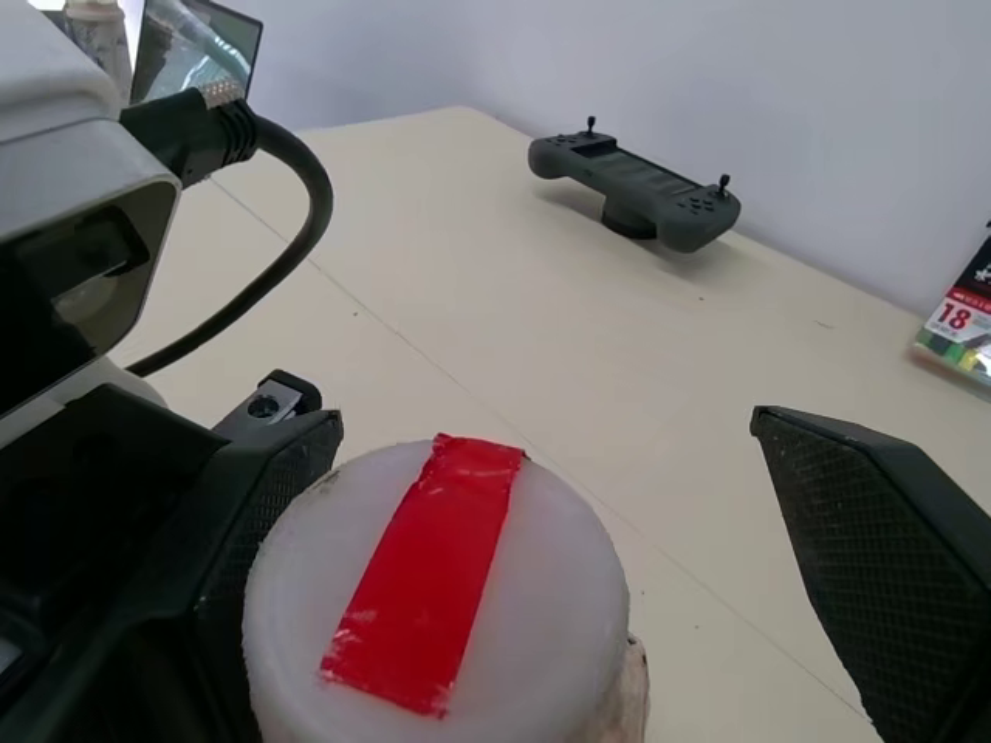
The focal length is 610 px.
Query: Depth of the red tape strip from the viewer (millimetres)? Leave out the unit.
Result: 63
Query: What gripper opening do I need for the red tape strip (millimetres)? Leave out the unit.
Result: 12
